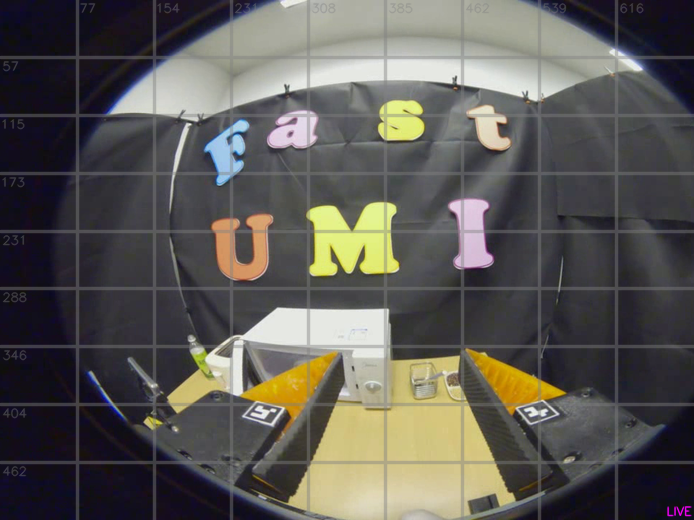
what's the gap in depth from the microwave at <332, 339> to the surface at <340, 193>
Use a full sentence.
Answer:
The extra depth of the surface at <340, 193> over the microwave at <332, 339> is 12 inches.
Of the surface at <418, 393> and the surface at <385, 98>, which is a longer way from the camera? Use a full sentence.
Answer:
Of the surface at <418, 393> and the surface at <385, 98>, the one farther from the camera is the surface at <385, 98>.
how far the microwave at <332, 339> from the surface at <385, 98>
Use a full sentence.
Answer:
Taking depth into account, the microwave at <332, 339> and the surface at <385, 98> are 41 inches apart.
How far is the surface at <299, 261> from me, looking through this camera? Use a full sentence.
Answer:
The z-distance from the camera to the surface at <299, 261> is 36 inches.
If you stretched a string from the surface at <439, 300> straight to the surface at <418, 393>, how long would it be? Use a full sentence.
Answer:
The 3D distance between the surface at <439, 300> and the surface at <418, 393> comes to 16 inches.
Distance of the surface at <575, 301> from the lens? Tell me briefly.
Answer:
The surface at <575, 301> is at a depth of 23 inches.
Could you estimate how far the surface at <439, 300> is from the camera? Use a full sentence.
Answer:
The camera's distance to the surface at <439, 300> comes out to 33 inches.
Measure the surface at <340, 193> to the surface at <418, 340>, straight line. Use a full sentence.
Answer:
The surface at <340, 193> and the surface at <418, 340> sit about 29 inches from each other.
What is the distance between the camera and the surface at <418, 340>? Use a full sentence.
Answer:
The camera is separated from the surface at <418, 340> by 34 inches.
